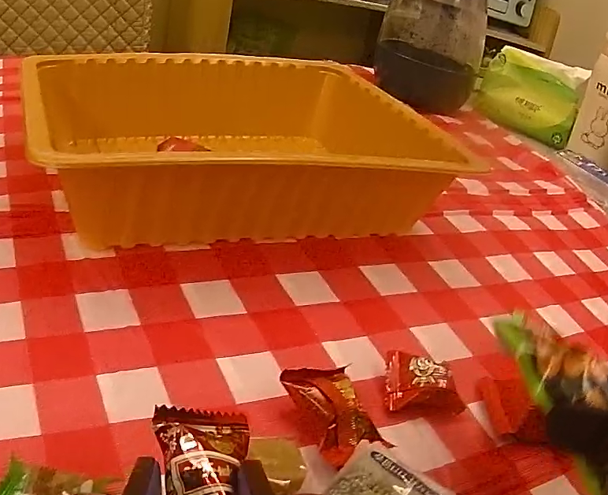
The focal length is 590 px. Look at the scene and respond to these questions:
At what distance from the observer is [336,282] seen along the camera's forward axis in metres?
0.338

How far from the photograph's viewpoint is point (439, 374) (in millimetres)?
267

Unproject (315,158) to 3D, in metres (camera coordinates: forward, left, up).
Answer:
(0.308, -0.007, 0.047)

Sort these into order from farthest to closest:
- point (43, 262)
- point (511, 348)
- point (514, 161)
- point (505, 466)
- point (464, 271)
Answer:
point (514, 161), point (464, 271), point (43, 262), point (505, 466), point (511, 348)

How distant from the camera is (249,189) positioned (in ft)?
1.030

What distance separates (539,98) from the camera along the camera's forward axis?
730mm

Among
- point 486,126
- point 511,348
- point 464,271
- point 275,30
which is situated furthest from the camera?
point 275,30

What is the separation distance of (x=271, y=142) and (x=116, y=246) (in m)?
0.216

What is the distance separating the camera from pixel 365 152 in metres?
0.464

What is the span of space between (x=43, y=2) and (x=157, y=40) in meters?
0.388

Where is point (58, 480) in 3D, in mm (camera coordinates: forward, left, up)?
(175, 82, -78)

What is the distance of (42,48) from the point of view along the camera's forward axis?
3.595ft

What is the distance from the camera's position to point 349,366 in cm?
28.1

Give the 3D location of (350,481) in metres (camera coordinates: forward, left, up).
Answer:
(0.194, -0.018, -0.081)

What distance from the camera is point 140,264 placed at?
310 mm

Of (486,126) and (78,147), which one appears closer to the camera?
(78,147)

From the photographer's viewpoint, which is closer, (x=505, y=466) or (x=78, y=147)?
(x=505, y=466)

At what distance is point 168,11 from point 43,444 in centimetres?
137.4

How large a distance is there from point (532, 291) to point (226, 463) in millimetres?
302

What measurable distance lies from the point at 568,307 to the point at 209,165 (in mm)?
264

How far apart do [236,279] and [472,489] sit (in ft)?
0.541

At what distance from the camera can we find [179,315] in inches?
11.17
